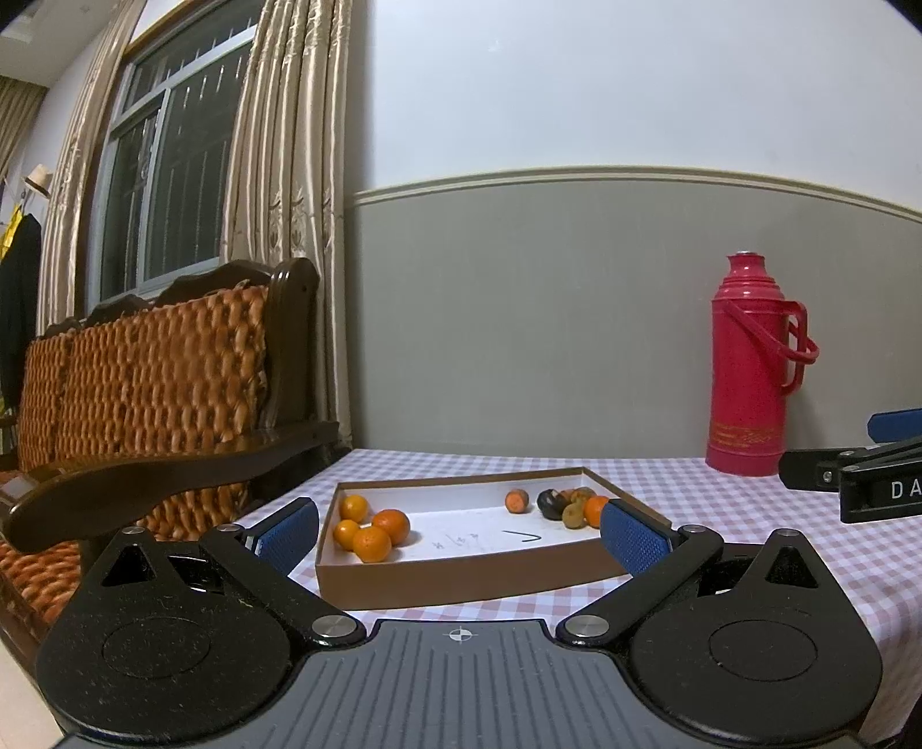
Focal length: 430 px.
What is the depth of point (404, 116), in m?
0.848
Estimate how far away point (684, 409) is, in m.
0.753
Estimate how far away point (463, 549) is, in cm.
43.8
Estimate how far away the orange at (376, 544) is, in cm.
41.9
